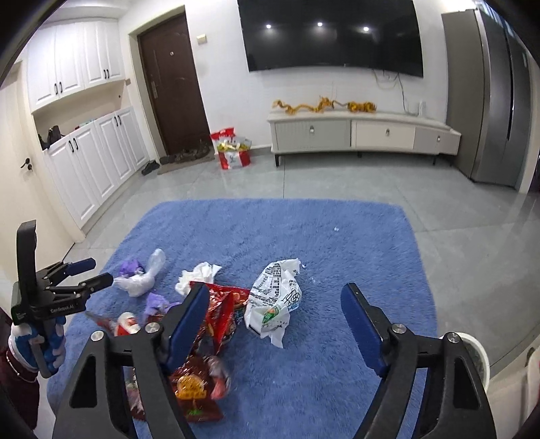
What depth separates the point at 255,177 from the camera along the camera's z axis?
157.5 centimetres

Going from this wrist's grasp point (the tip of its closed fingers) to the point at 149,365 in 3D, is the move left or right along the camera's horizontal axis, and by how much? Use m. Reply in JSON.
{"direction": "left", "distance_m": 0.042}

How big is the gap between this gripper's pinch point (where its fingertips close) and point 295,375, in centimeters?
12.3

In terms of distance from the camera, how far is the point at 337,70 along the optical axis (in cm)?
130.1

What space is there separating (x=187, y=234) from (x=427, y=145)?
1971 millimetres

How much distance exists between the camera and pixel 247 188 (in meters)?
1.46

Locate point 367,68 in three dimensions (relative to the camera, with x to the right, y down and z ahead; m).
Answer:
(0.783, -1.375, 1.230)

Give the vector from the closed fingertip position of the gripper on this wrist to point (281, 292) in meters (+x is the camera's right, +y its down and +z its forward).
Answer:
(0.006, 0.030, 0.085)

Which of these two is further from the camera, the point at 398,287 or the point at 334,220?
the point at 334,220

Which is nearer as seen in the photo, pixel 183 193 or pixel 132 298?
pixel 132 298

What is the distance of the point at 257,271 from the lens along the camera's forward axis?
0.29 meters

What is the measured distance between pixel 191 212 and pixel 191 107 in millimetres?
2412

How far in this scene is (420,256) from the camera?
0.25 meters

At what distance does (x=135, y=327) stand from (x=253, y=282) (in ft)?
0.56

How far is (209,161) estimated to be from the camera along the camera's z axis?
2058 mm

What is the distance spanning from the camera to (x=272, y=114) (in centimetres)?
154.2

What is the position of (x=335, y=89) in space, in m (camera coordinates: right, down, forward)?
(0.519, -1.194, 1.423)

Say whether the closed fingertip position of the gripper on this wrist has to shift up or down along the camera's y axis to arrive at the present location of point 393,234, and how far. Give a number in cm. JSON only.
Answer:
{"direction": "up", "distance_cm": 3.1}

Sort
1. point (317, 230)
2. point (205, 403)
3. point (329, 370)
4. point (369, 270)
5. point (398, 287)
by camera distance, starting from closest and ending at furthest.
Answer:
1. point (205, 403)
2. point (329, 370)
3. point (398, 287)
4. point (369, 270)
5. point (317, 230)

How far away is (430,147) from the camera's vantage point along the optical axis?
1373mm

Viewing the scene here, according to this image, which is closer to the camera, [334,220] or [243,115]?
[334,220]

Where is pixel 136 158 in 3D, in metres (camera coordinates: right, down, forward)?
(-1.767, -0.922, 2.129)

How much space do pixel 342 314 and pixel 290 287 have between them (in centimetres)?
7.3

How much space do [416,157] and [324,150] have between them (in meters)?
0.99

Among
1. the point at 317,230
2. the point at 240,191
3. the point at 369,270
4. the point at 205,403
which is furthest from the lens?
the point at 240,191

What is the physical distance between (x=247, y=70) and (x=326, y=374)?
1.93 meters

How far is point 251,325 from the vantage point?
0.578 ft
